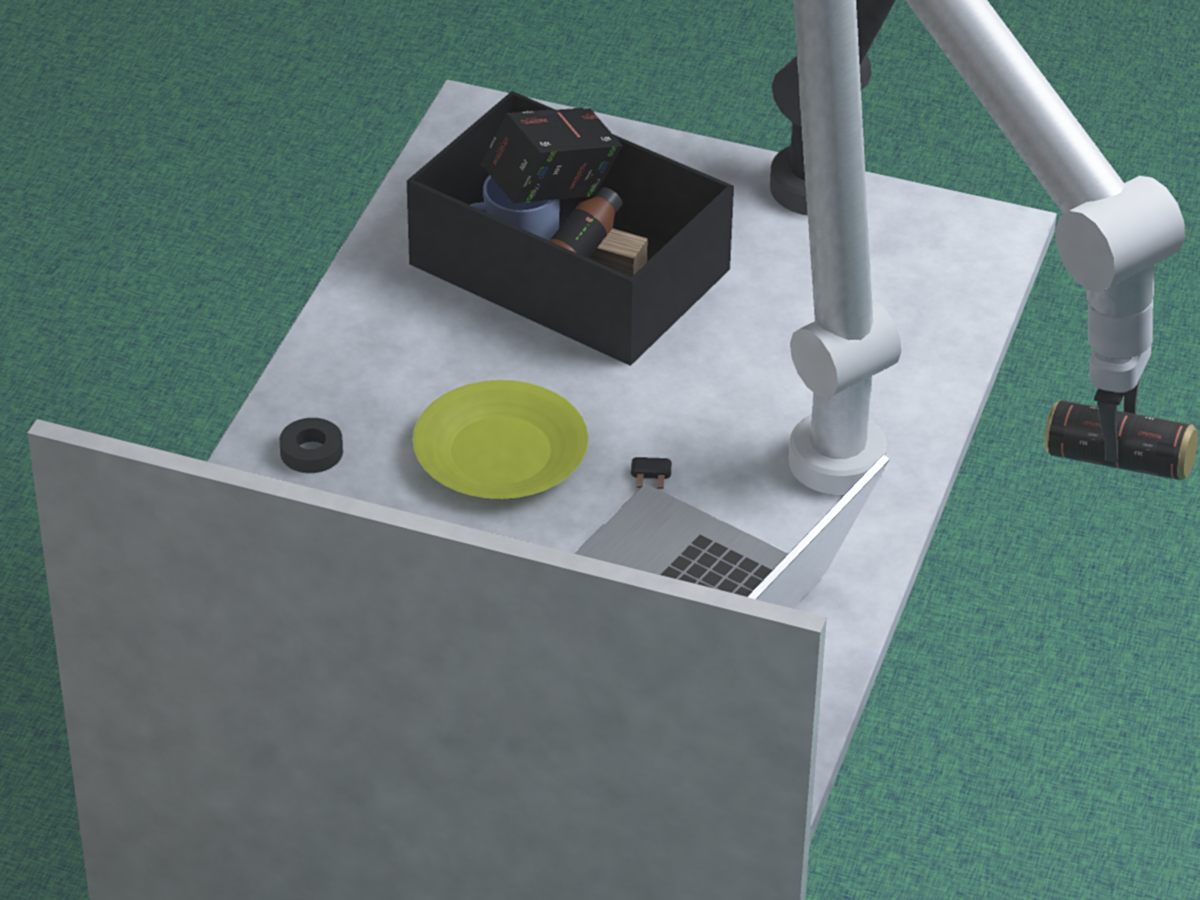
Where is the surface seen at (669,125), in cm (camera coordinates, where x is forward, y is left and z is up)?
(565.9, -11.0, 51.3)

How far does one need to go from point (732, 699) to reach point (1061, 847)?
1433 mm

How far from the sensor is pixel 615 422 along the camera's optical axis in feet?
12.564

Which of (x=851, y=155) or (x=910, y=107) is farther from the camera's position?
(x=910, y=107)

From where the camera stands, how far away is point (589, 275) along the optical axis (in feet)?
12.630

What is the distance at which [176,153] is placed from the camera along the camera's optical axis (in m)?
5.593

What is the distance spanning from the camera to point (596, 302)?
386.9 centimetres

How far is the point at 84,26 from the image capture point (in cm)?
583.5

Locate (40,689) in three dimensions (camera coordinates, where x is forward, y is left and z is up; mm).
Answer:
(4749, 742, -318)

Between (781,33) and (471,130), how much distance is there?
191.5 centimetres

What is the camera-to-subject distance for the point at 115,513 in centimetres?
335.8

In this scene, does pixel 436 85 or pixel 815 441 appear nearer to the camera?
pixel 815 441

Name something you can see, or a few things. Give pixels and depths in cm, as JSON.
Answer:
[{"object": "block", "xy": [622, 252], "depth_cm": 396.4}, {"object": "can", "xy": [1134, 441], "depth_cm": 330.5}]

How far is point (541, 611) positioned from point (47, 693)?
1651mm

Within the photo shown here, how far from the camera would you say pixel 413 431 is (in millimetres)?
3816

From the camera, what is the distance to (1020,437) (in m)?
5.133

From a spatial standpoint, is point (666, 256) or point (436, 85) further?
point (436, 85)

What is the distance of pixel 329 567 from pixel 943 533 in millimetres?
1830
